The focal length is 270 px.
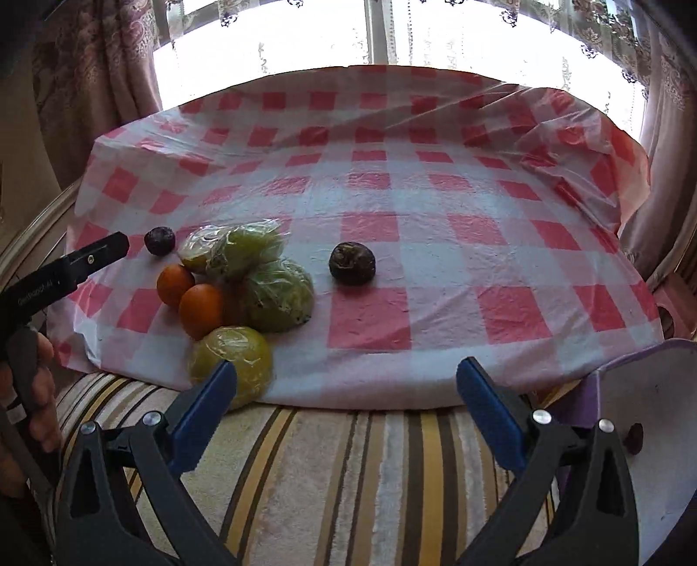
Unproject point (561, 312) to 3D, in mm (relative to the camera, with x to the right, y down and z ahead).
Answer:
(181, 22, 173)

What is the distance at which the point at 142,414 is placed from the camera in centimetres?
12.7

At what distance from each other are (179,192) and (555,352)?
0.562 m

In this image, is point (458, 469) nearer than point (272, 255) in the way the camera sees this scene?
Yes

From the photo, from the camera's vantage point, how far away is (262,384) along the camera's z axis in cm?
15.2

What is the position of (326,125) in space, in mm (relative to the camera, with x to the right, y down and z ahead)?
(-44, -337, 489)

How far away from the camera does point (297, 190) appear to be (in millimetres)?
341

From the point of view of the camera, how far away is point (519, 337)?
16.4 cm

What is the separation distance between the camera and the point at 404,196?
308 mm

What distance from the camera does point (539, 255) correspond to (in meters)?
0.222

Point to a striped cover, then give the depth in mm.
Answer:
(349, 479), 105 mm

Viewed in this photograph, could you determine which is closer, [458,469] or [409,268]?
[458,469]

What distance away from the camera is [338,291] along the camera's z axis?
0.211 m

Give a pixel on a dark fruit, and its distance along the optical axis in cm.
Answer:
(352,264), 20.4 cm

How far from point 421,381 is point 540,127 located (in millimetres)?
474

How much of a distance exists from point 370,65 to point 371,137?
7.85 inches

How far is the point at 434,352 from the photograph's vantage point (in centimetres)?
16.6

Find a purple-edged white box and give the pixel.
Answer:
[645,392]

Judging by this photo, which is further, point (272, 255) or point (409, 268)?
point (409, 268)

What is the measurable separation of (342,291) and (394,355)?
6.8cm
